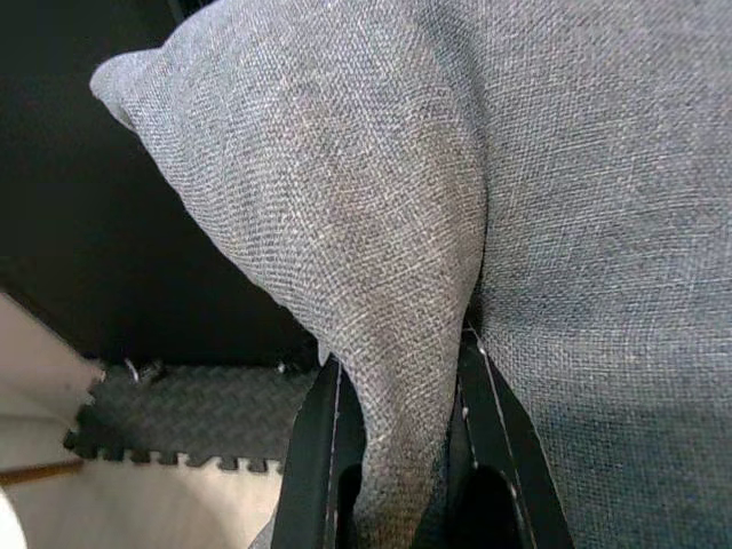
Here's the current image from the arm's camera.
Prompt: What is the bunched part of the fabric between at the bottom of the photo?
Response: It is between the two black fingers of the gripper.

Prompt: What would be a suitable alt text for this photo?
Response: A close-up of woven grey fabric bunched up at a dark gripper, with a blurry room behind.

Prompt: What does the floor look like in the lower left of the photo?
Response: It is a pale, smooth-looking floor, seen out of focus.

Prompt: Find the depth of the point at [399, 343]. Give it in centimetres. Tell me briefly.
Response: Approximately 7.1 cm.

